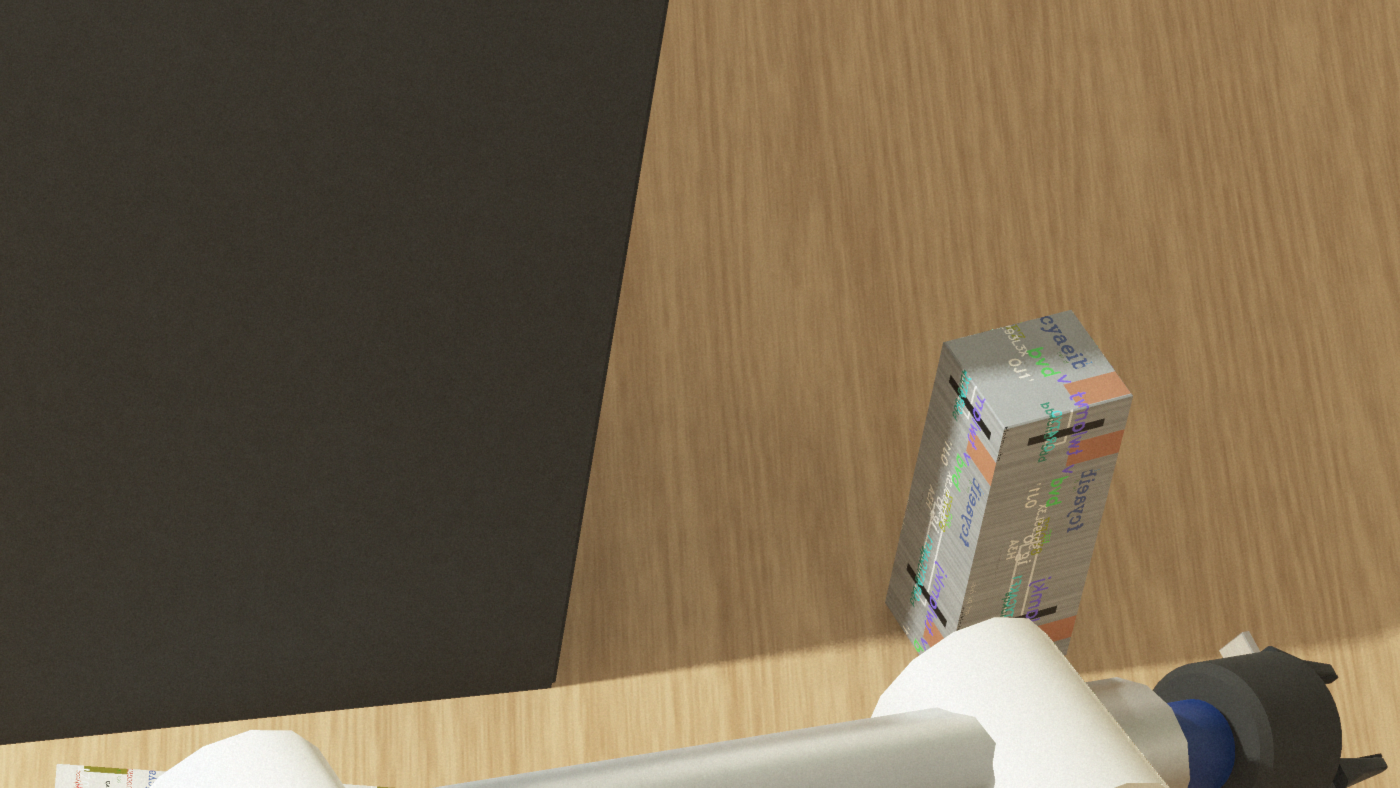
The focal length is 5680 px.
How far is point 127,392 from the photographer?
2600 millimetres

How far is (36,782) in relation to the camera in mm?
2738

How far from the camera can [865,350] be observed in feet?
9.93

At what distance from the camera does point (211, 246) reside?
8.358 ft

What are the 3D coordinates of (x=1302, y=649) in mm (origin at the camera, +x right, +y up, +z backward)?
(309, -131, -2912)

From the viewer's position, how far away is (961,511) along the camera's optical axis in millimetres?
2791

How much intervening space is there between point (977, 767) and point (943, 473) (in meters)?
0.49

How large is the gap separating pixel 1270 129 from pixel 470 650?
0.66 m

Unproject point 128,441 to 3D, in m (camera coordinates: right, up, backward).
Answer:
(-0.264, -0.022, -2.624)

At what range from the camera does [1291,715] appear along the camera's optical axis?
2.46 m

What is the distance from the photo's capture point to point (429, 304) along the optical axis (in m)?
2.61

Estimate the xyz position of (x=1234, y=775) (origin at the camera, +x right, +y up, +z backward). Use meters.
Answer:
(0.231, -0.165, -2.456)

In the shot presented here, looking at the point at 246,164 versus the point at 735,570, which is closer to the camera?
the point at 246,164

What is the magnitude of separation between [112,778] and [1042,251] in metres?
0.65

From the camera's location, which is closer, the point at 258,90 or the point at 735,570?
the point at 258,90

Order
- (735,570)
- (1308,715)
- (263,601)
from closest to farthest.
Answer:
(1308,715), (263,601), (735,570)

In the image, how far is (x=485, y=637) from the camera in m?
2.79

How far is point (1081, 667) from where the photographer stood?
2.88 m

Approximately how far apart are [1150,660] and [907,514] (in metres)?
0.15

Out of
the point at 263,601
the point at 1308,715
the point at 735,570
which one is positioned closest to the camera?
the point at 1308,715

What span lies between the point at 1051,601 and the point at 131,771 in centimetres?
46.8

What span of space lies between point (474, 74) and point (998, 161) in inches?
27.15
